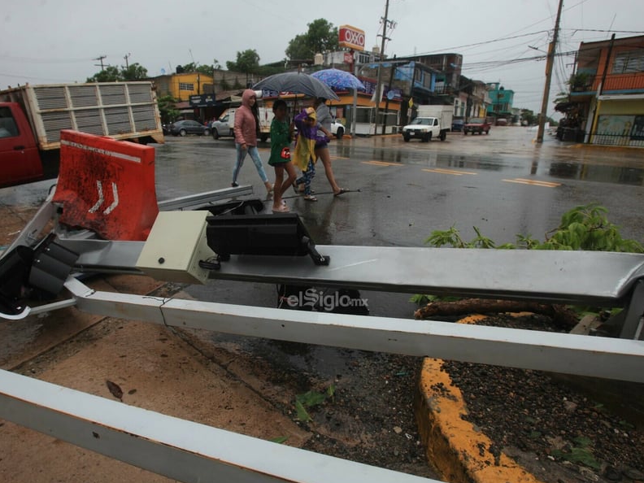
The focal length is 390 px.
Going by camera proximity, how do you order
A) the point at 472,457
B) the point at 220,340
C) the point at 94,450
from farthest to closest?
the point at 220,340
the point at 472,457
the point at 94,450

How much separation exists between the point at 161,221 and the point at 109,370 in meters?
1.03

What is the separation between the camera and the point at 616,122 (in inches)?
1168

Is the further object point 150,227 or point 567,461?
point 150,227

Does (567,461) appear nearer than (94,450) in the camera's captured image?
No

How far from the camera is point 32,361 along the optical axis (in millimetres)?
2429

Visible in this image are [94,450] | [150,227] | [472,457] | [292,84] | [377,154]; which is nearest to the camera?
[94,450]

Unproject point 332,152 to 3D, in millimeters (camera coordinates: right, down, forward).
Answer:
(368, -3717, 16599)

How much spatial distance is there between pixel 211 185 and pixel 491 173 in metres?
7.49

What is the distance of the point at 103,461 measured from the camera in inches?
68.0

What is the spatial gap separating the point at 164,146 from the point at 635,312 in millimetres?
19326

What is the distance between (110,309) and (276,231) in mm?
1109

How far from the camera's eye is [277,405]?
2157 millimetres

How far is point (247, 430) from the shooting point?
193cm

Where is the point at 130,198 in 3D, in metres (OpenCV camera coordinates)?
(-1.73, -0.39, 3.37)

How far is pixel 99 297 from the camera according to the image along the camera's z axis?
2245 millimetres

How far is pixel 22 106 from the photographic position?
6898mm

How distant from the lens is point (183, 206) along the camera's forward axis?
15.8 ft

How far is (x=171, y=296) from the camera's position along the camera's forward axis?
3.41m

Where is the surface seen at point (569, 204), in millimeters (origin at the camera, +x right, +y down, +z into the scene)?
(4257, -628, 7246)

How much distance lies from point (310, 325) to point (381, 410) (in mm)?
791

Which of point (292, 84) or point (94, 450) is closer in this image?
point (94, 450)

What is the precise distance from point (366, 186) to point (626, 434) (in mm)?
7062
